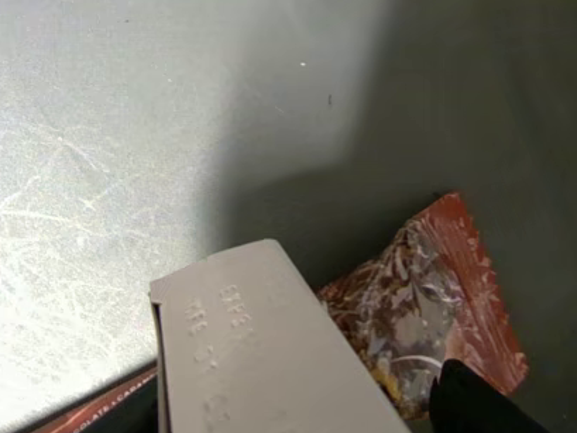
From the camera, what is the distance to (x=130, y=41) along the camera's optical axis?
3.91 inches

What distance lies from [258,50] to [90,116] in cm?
3.9

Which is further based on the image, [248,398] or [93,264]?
[93,264]

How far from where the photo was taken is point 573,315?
12.6cm

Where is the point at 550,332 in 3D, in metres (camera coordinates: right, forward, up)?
(0.075, 0.126, -0.033)

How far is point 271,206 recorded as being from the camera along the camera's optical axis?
110 millimetres

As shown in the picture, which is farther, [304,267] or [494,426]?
[304,267]

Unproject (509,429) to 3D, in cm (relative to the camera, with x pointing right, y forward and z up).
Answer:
(3.2, 6.3, -3.0)

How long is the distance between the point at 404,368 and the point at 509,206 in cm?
5.3

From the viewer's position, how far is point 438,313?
105 mm

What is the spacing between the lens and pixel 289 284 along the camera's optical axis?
3.37 inches

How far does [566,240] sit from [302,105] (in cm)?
8.2

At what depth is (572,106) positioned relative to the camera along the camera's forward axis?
0.113m

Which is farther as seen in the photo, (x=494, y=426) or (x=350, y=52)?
(x=350, y=52)

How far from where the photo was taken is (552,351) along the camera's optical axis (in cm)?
12.7

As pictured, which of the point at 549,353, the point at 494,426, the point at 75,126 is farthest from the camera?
the point at 549,353

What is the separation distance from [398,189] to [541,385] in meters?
0.074

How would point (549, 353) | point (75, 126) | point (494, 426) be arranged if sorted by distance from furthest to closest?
point (549, 353) → point (75, 126) → point (494, 426)

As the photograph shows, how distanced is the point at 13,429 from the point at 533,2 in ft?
0.525

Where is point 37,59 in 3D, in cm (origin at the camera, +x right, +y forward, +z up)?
(-5.2, 9.7, 3.2)

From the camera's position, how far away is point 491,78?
112 mm

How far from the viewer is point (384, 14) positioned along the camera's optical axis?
0.106 meters

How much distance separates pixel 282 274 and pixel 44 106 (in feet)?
0.203
